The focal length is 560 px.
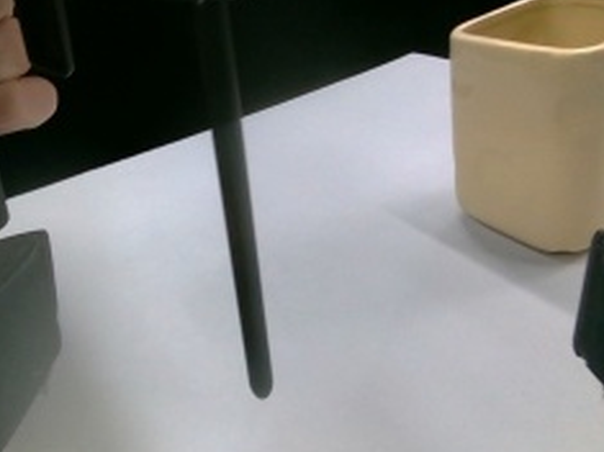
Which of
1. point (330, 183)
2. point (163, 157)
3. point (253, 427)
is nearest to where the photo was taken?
point (253, 427)

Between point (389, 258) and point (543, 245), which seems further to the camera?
point (389, 258)

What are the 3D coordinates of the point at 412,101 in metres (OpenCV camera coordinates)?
(0.097, -0.110, 0.499)

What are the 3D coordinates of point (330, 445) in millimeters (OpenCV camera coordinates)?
(11, 87, 224)

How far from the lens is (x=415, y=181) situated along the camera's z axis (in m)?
0.38

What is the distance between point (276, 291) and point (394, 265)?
6.6 cm

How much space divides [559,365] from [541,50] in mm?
133

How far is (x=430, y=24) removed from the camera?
36.98 inches

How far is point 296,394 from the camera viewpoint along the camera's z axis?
248 millimetres

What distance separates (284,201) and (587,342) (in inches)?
11.96

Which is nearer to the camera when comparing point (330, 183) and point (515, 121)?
point (515, 121)

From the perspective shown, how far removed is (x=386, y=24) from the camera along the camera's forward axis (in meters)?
0.89

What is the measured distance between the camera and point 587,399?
0.22 meters

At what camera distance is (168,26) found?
0.72m

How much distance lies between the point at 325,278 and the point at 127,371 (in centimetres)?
11.5

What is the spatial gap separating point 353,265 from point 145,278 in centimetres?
12.7

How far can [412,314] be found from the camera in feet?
0.91

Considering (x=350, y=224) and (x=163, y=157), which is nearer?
(x=350, y=224)

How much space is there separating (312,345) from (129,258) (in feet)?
0.50

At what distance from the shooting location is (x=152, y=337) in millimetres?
292

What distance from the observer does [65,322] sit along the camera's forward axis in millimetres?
315

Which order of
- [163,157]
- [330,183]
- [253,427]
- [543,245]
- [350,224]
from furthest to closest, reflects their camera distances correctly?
[163,157], [330,183], [350,224], [543,245], [253,427]

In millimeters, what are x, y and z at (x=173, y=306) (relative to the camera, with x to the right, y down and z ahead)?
(-72, 45, 311)
